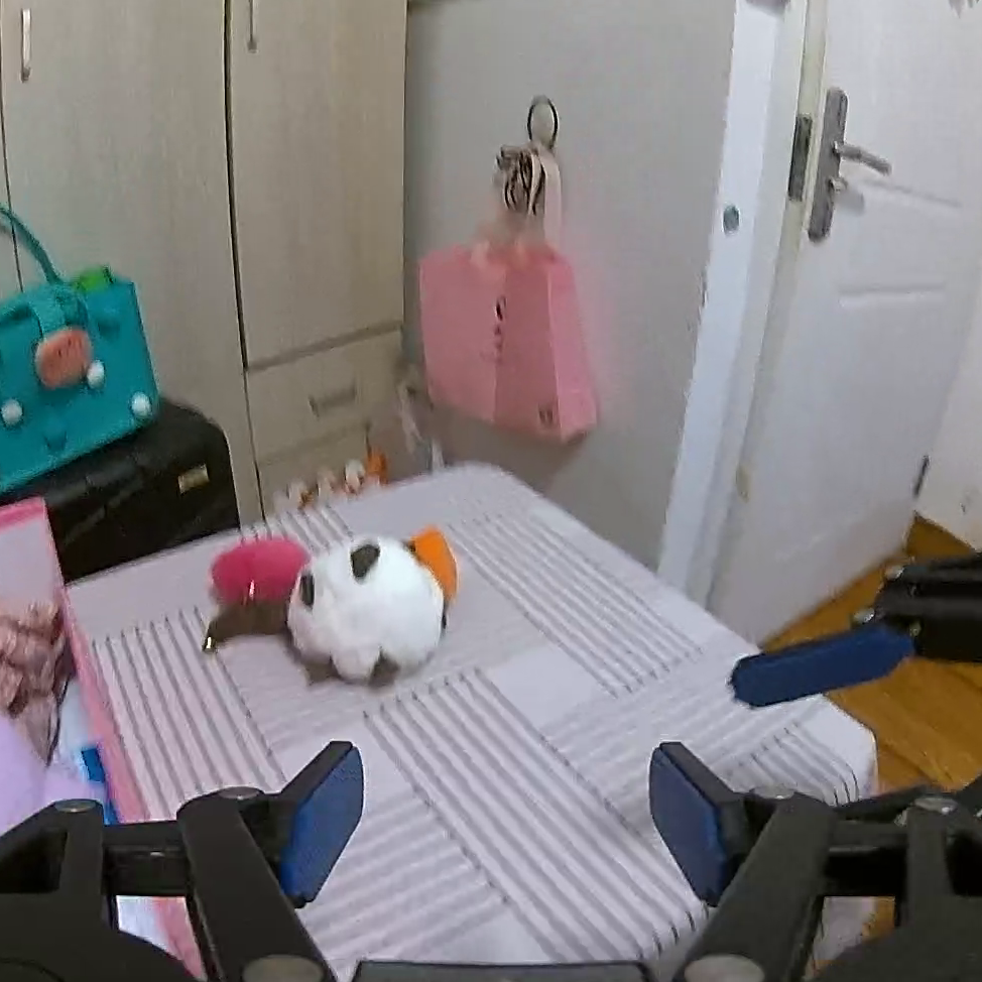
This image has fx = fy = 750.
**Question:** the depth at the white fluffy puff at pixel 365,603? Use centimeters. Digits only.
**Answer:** 37.9

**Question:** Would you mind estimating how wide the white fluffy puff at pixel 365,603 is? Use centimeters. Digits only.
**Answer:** 8.5

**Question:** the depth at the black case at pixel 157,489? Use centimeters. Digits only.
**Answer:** 92.2

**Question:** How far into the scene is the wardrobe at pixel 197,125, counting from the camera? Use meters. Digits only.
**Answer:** 0.903

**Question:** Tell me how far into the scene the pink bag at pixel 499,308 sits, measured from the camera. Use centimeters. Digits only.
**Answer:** 108.7

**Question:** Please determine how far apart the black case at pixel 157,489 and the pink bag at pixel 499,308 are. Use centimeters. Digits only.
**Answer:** 56.4

